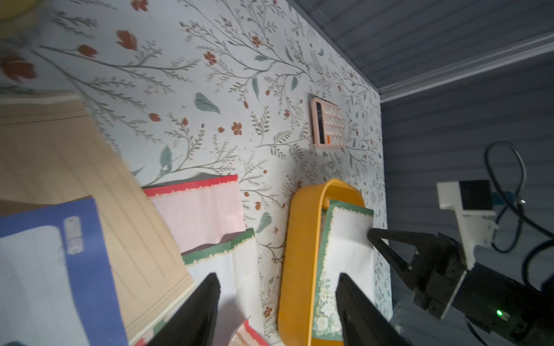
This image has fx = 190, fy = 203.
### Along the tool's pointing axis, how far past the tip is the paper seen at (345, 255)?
135 mm

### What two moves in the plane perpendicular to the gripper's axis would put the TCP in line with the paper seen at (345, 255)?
98 mm to the right, 135 mm down

